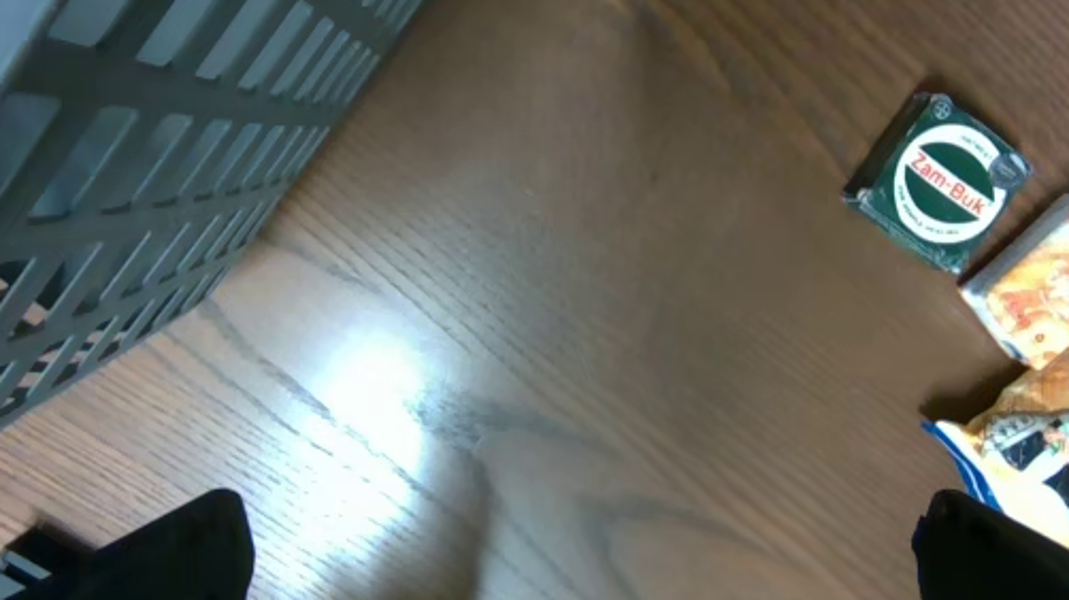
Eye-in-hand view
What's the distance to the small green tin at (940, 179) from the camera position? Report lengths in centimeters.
32.4 cm

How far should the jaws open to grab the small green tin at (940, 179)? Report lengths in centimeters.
6.7 cm

